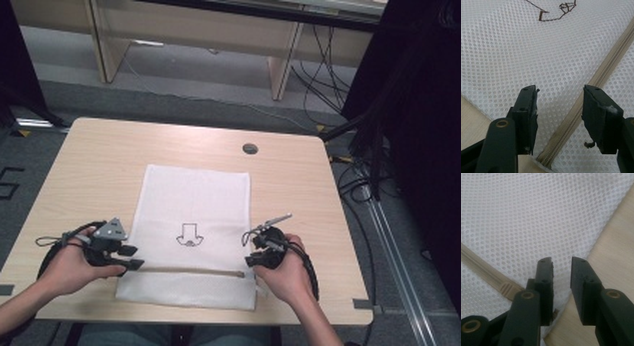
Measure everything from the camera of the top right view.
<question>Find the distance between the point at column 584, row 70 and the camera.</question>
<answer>0.15 metres</answer>
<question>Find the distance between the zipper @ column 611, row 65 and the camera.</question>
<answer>0.16 metres</answer>
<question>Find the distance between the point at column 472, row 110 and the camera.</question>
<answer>0.13 metres</answer>
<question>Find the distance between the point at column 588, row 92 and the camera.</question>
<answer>0.09 metres</answer>
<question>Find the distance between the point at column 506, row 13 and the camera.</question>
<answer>0.18 metres</answer>
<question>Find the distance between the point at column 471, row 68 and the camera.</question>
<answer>0.15 metres</answer>
